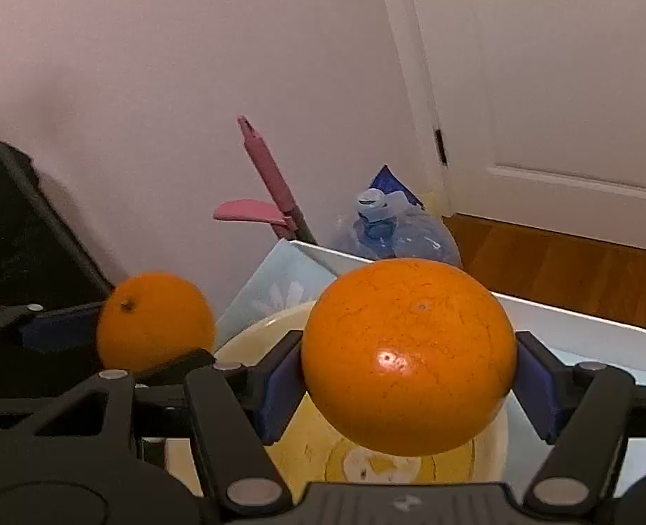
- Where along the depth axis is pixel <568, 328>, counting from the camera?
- 280 mm
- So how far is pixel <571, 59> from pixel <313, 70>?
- 565 mm
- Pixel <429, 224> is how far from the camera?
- 983 mm
